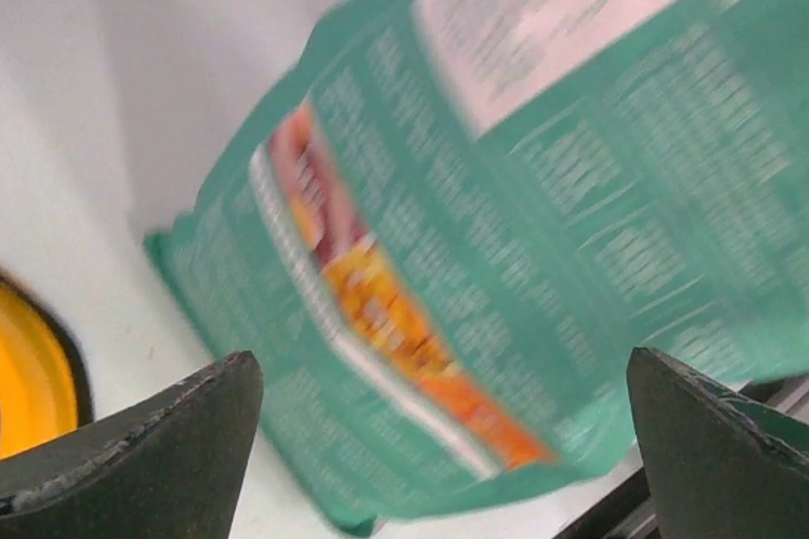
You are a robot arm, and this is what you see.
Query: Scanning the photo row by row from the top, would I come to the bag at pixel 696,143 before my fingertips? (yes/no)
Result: yes
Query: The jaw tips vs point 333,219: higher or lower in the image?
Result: lower
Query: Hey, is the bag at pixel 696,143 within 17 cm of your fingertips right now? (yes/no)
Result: yes
